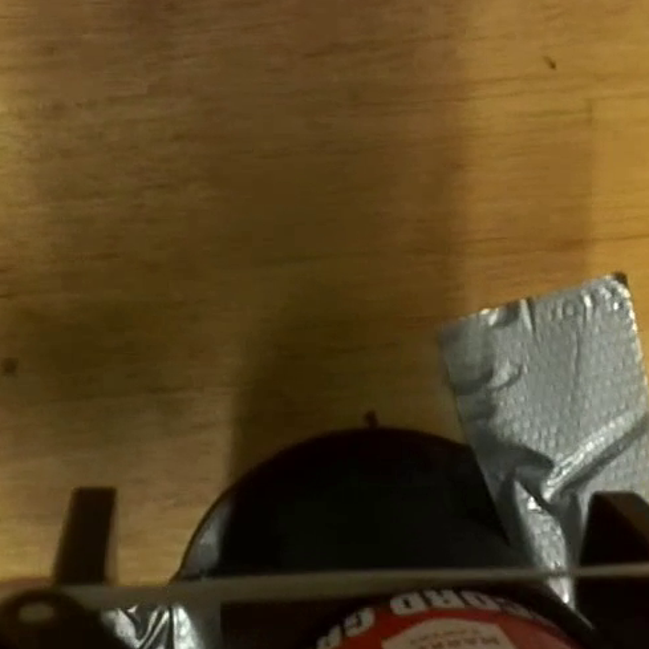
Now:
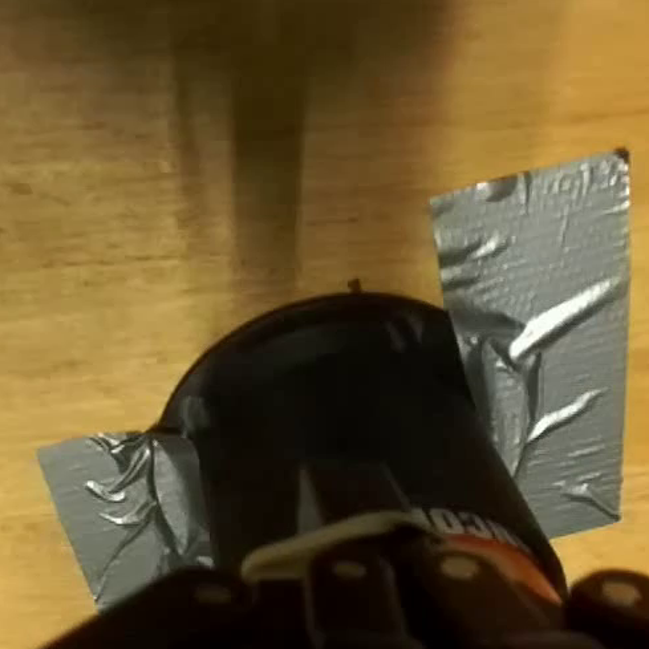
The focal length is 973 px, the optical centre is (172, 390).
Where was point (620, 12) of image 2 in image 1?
[591, 144]
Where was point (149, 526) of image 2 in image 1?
out of view
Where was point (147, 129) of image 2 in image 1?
[158, 258]
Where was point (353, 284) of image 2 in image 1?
[369, 417]
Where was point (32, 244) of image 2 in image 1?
[48, 376]
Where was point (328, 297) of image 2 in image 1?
[345, 431]
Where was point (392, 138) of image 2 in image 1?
[391, 266]
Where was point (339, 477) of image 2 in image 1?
on the gripper
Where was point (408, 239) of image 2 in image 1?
[419, 369]
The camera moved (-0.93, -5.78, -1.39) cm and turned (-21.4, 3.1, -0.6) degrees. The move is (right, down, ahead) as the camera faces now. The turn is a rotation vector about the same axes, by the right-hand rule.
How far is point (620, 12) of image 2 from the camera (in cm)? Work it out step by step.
Match in image 1: (591, 144)
Lens distortion: small
Corrected for the turn = (591, 144) rotated by (21.4, -3.1, 0.6) degrees = (606, -288)
Parallax in y = -288 - 12 = -300 px
Pixels from centre = -288 - 390 = -678 px
Depth = (focal length * move down - pixels from centre * move ahead) / parallax = (973 * (-5.78) - (-678) * (-1.39)) / (-300) = (-5623.94 - 942.42) / (-300) = -6566.36 / (-300) = 21.9 cm
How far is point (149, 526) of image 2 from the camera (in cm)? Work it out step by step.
Match in image 1: out of view, so can't triangulate
Depth by eye ~ 29.5 cm
